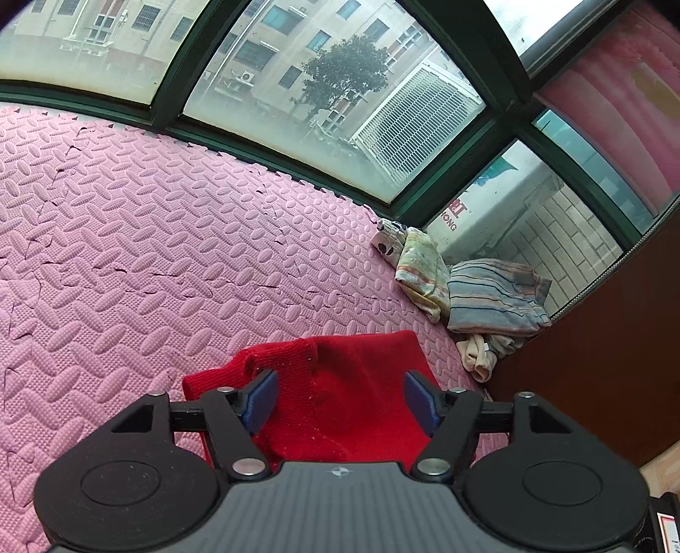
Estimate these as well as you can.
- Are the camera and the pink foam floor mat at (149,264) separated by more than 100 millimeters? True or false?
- true
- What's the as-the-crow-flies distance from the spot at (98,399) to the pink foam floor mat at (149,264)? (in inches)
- Roughly 5.3 inches in a straight line.
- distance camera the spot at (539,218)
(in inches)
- I'd say 41.8 inches.
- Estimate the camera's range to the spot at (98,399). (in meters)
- Its depth is about 0.155 meters.
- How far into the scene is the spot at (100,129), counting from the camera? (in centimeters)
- Estimated at 29.2 centimeters.
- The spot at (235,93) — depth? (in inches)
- About 17.0 inches.
